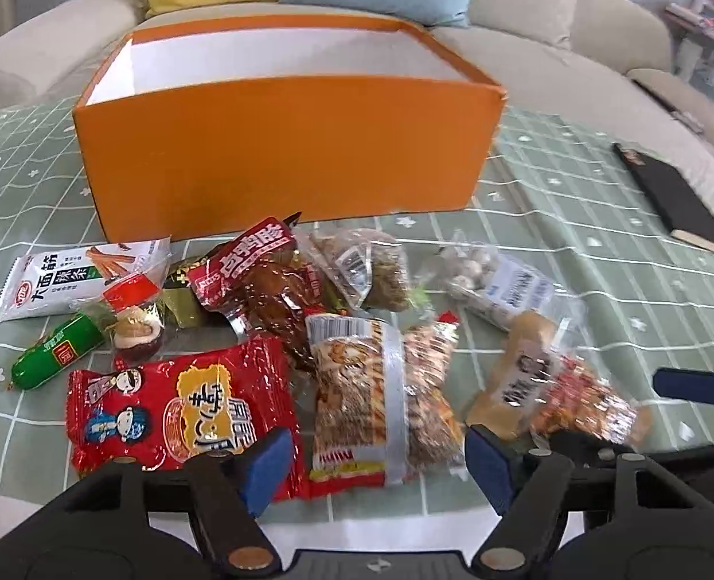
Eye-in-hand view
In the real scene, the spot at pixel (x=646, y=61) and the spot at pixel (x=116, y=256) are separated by 1611 mm, point to point.
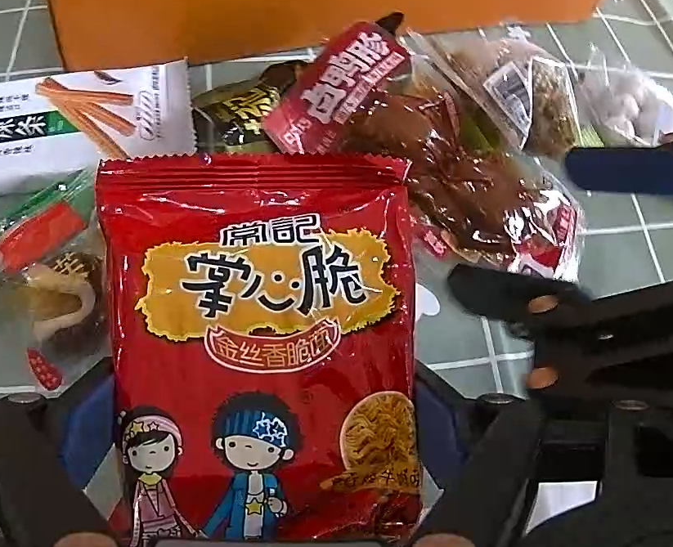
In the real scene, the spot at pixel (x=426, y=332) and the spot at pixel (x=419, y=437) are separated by 83 mm, point to point.
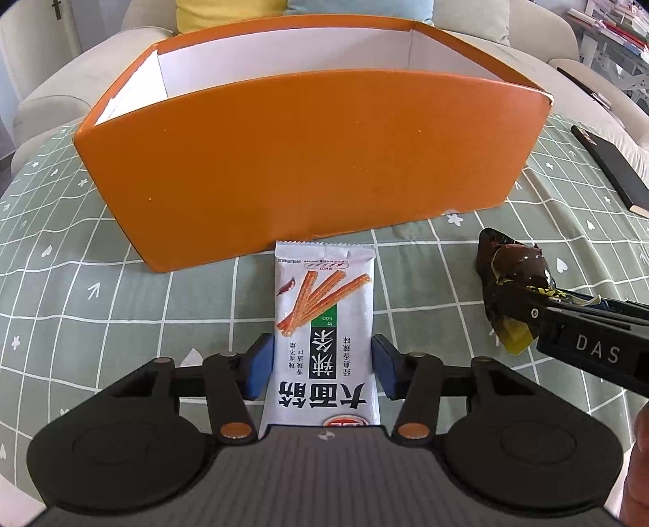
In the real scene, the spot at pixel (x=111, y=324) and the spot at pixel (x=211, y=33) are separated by 277 mm, point to point.
